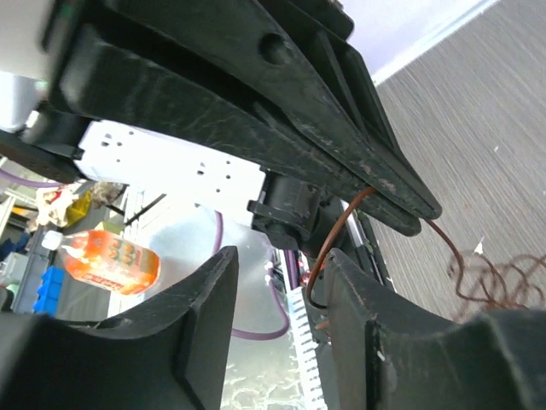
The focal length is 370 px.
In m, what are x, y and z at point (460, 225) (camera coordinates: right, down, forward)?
(0.206, 0.023, 0.396)

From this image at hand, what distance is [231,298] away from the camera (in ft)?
0.45

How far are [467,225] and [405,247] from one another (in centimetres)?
7.2

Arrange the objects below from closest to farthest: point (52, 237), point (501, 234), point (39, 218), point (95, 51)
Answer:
point (95, 51) → point (501, 234) → point (52, 237) → point (39, 218)

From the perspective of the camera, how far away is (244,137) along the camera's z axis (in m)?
0.12

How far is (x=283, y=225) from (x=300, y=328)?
155 mm

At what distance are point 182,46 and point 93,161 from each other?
0.34m

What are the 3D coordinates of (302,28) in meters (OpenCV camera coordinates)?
(0.011, -0.062, 0.130)

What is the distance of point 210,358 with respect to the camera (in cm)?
10.0

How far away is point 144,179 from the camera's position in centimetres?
40.0

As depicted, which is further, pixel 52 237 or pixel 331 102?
pixel 52 237

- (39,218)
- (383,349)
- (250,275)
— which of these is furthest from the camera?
(39,218)

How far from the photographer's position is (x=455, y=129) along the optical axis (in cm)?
45.5

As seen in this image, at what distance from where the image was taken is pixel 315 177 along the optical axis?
12.2 centimetres

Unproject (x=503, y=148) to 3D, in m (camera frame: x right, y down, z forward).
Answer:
(0.259, -0.063, 0.402)

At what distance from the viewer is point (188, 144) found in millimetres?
406

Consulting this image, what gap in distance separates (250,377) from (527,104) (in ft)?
1.55

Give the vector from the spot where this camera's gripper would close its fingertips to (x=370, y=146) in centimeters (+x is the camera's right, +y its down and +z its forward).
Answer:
(2.9, -3.9, -3.2)

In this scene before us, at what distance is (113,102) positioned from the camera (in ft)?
0.33

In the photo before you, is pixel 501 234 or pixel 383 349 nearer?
pixel 383 349

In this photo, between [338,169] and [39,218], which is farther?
[39,218]

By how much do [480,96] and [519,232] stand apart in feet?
0.62

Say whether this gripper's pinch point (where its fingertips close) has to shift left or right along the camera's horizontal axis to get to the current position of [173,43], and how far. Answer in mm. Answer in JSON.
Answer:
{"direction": "left", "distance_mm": 30}

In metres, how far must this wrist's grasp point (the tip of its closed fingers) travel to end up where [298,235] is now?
0.26

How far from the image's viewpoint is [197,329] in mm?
85

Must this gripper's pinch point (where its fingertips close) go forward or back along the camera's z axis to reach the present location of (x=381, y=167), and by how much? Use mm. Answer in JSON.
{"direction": "back", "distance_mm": 32}

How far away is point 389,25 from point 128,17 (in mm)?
625
